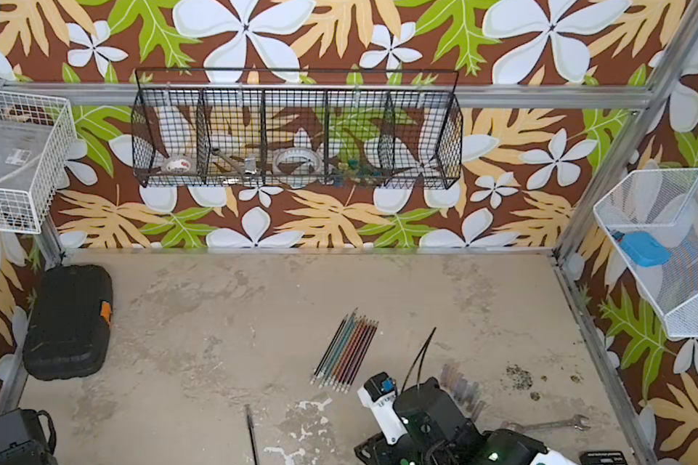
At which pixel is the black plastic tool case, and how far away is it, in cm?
(69, 326), 101.9 cm
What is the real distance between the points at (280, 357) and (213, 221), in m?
0.365
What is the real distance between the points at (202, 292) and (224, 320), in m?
0.092
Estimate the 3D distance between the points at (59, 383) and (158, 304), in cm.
25.3
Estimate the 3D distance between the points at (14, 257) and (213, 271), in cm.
41.2
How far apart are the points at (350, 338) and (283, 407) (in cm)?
20.2
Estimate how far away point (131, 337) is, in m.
1.084
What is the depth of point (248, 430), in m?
0.950
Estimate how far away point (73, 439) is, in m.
0.942
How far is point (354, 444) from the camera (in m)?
0.941
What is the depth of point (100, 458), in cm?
92.5
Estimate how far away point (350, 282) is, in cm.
118.8
